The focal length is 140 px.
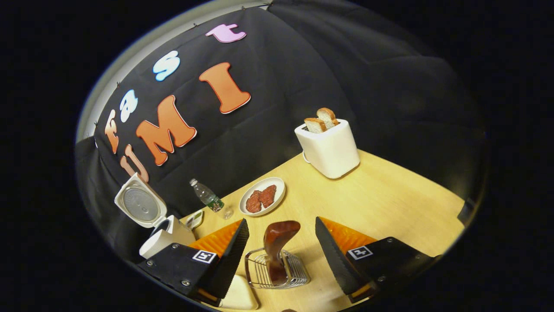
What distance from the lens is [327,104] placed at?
651 mm

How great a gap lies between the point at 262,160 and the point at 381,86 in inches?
28.19

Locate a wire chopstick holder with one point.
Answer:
(298, 273)

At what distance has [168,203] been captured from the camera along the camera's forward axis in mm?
690

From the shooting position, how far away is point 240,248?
0.327ft

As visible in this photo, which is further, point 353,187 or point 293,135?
point 293,135

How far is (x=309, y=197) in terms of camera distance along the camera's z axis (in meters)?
0.370

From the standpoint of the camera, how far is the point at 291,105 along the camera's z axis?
0.629m

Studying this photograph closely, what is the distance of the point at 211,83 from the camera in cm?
52.2

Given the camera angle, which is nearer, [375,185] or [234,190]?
[375,185]

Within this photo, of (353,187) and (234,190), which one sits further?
(234,190)

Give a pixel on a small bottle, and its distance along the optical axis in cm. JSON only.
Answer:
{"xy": [210, 199], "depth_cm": 45.4}

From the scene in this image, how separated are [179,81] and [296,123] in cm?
68.7

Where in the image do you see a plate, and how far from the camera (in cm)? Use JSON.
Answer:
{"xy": [277, 184], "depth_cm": 51.7}

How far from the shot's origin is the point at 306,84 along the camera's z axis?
59.9 centimetres

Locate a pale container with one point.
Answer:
[238, 297]

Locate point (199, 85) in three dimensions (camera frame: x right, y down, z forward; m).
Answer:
(-0.390, -0.409, 0.511)

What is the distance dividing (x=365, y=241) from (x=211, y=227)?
0.592m

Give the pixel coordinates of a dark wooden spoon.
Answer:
(280, 236)

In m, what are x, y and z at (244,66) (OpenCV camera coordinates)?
(-0.164, -0.514, 0.521)

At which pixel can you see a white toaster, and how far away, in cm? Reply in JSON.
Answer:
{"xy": [331, 149], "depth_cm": 32.7}

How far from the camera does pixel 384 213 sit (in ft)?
0.628

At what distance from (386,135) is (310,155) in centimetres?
46.1
